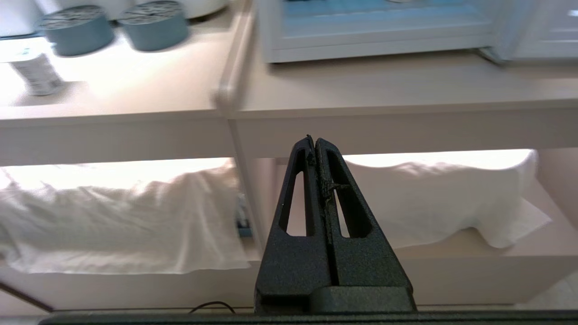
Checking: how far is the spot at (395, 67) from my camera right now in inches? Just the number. 18.0
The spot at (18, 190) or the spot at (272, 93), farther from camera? spot at (18, 190)
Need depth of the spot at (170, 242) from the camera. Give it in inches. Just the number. 30.8
